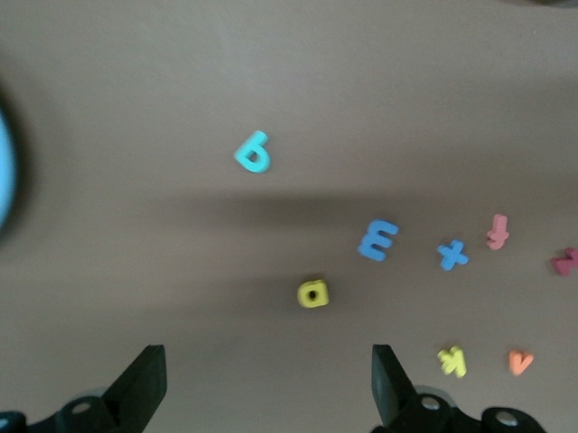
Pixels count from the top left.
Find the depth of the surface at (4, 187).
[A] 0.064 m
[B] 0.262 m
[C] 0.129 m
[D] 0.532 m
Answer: B
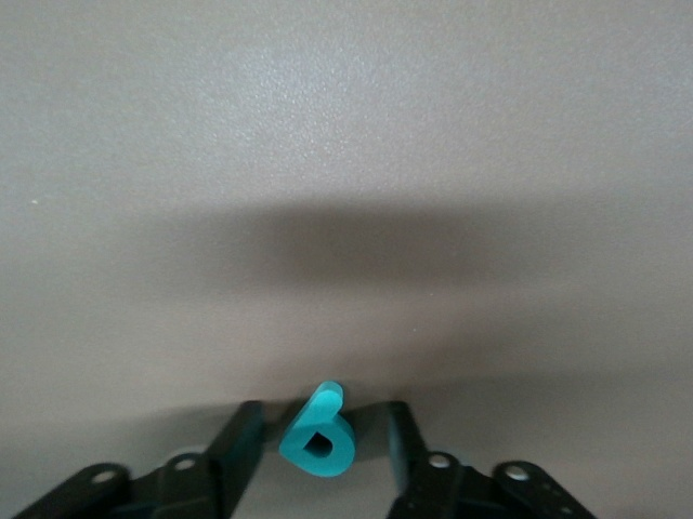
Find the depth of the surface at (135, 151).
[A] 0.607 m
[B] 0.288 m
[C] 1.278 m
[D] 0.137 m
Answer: D
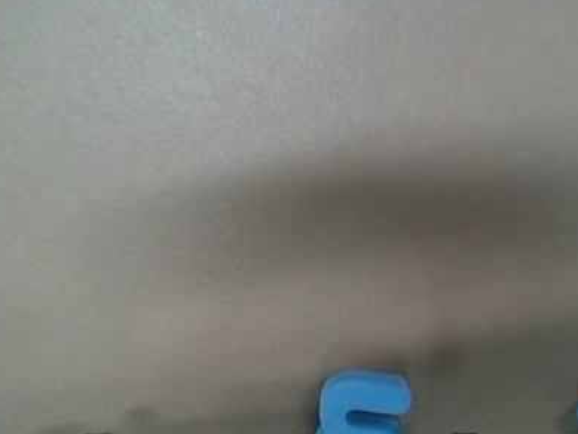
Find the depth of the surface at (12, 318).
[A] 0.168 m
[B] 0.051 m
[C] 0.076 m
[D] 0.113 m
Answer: A
